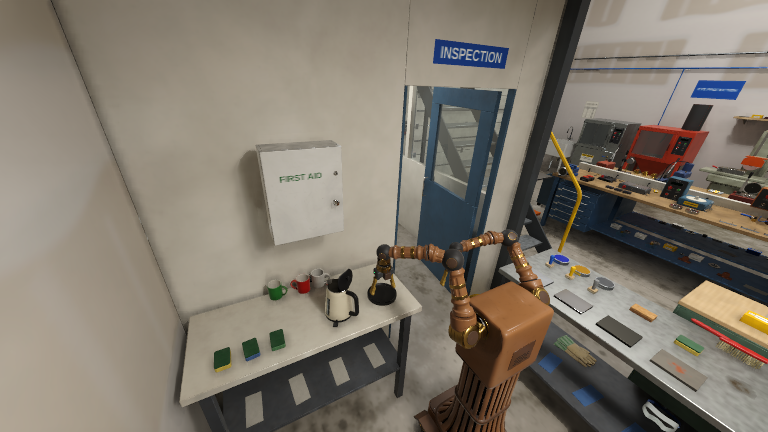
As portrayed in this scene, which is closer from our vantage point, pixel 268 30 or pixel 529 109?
pixel 268 30

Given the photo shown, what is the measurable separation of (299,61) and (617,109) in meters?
7.89

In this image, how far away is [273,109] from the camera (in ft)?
4.26

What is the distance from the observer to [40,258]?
0.62 meters

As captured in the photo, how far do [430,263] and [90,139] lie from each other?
2987 millimetres

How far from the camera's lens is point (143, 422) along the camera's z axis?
0.92 meters

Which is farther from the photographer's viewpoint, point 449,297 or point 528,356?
point 449,297

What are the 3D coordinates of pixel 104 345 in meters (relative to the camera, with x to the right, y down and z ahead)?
(-0.807, 0.374, 0.792)

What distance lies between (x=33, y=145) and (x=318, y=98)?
97.1 centimetres

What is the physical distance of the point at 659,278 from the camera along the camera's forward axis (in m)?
3.43

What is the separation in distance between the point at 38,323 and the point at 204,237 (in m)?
0.83

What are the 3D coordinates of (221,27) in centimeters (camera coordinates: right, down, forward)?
(-64.7, -75.1, 109.4)

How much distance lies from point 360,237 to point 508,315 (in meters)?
1.01

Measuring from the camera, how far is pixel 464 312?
112.9 centimetres

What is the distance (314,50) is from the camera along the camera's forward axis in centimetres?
127.8

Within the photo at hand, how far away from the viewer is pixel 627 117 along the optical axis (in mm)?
6214

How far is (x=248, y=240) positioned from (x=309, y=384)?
1001mm

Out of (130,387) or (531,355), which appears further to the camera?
(531,355)

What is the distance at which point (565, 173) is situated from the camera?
13.188 feet

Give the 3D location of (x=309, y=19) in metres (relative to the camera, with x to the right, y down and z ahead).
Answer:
(-0.331, -0.873, 1.220)

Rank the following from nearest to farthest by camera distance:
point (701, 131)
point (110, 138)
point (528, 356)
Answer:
point (110, 138) → point (528, 356) → point (701, 131)

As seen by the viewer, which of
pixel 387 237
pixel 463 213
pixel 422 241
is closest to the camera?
pixel 387 237

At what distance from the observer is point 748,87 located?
4.71 metres
